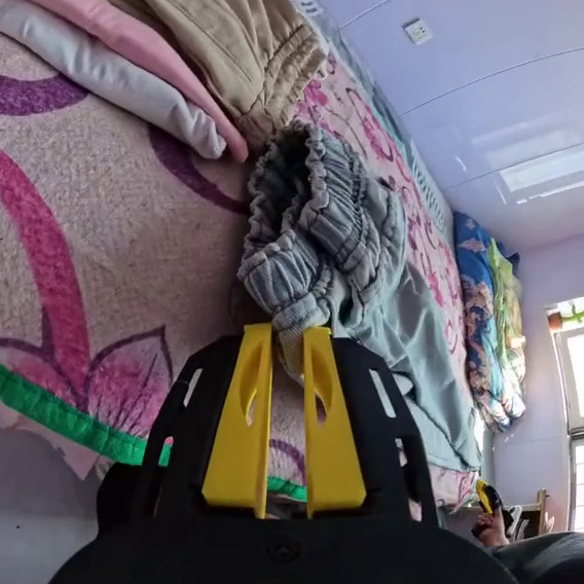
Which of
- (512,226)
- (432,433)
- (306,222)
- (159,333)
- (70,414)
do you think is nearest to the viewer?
(70,414)

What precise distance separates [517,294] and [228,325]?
200.0cm

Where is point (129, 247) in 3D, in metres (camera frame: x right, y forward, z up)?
(-0.093, 0.150, 0.027)

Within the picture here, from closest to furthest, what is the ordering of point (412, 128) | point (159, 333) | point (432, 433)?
point (159, 333), point (432, 433), point (412, 128)

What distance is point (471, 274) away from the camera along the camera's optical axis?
127.1 centimetres

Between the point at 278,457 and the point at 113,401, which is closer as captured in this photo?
the point at 113,401

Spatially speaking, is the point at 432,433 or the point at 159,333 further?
the point at 432,433

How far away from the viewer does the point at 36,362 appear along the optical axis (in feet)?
0.34

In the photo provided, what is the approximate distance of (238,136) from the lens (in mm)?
209

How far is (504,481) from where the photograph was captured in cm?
105.3

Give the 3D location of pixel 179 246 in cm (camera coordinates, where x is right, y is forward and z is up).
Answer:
(-7.1, 17.6, 3.0)

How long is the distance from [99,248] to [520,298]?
2.14 m

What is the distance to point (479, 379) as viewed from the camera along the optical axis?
948 millimetres

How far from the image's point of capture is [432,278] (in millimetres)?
827

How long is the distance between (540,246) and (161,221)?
239.7 cm

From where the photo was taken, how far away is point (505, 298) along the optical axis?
4.151ft

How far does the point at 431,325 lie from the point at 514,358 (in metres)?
1.10

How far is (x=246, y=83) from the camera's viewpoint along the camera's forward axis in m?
0.20

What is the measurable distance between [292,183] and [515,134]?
1732 millimetres

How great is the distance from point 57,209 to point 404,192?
0.84 meters

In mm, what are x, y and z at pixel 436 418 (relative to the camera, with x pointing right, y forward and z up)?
(299, 510, -254)

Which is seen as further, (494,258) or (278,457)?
(494,258)

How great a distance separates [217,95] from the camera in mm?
191
